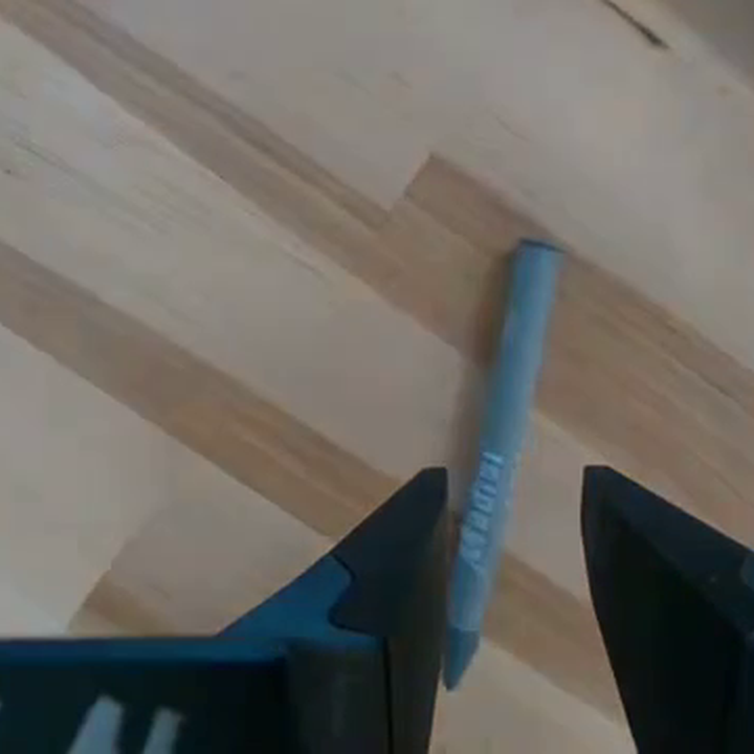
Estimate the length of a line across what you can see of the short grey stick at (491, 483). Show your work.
True size ≈ 8.8 cm
Endpoints: (452, 688), (539, 242)
Size in the image = √((539 - 452)² + (688 - 242)²) = 454 px
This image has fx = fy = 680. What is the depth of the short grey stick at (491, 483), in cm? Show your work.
Depth = focal length × true size / size in the image = 680 × 8.8 / 454 = 13.2 cm
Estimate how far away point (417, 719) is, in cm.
7.6
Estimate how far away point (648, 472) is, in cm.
13.3
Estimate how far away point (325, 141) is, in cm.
11.8
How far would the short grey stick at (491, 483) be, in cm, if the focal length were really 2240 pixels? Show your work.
Depth = focal length × true size / size in the image = 2240 × 8.8 / 454 = 43.4 cm
